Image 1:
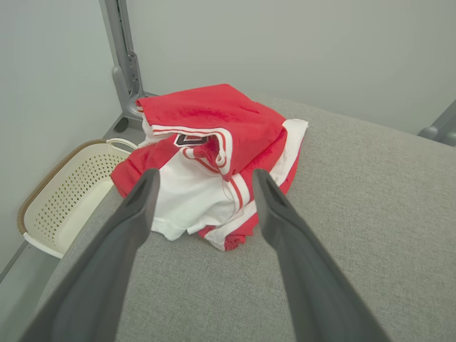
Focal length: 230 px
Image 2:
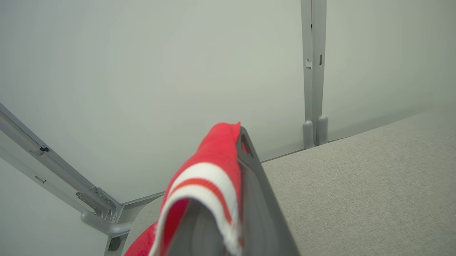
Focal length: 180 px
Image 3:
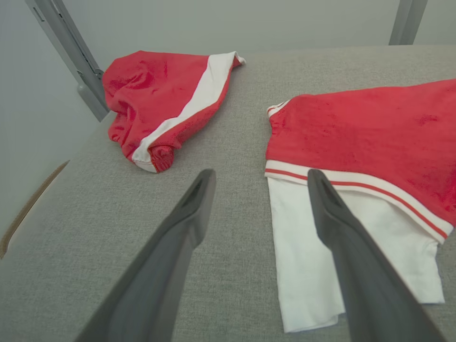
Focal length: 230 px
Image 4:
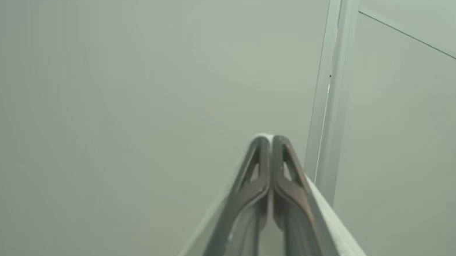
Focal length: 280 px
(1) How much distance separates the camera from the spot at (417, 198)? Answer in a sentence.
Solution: Along the camera's viewing axis, the spot at (417, 198) is 599 mm out.
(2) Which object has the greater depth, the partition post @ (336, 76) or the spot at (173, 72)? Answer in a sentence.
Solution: Comparing the spot at (173, 72) and the partition post @ (336, 76), the more distant object is the partition post @ (336, 76).
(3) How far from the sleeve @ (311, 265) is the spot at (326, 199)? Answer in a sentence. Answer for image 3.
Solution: The segment joining the spot at (326, 199) and the sleeve @ (311, 265) has a length of 113 mm.
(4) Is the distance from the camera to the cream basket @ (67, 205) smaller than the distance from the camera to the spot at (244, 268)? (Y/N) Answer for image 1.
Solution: N
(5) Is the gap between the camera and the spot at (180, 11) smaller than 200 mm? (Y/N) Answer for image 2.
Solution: N
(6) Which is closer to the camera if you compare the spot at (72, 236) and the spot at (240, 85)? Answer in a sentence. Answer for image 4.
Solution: The spot at (72, 236) and the spot at (240, 85) differ in depth, and the closer of them is the spot at (72, 236).
